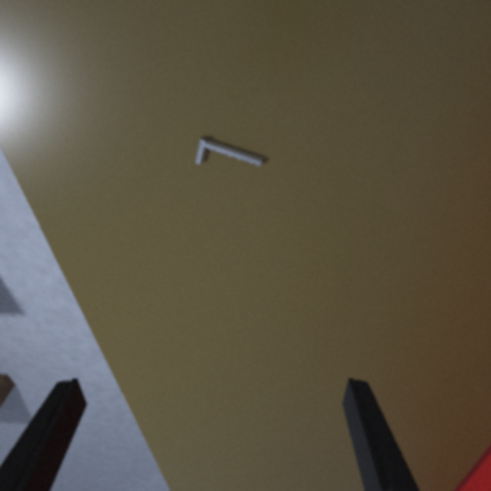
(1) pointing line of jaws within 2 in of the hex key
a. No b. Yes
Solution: b
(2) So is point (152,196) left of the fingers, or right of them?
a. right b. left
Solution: b
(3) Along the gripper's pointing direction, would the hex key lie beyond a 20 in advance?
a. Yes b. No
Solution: b
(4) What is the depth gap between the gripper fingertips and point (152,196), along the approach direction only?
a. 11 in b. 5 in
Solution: a
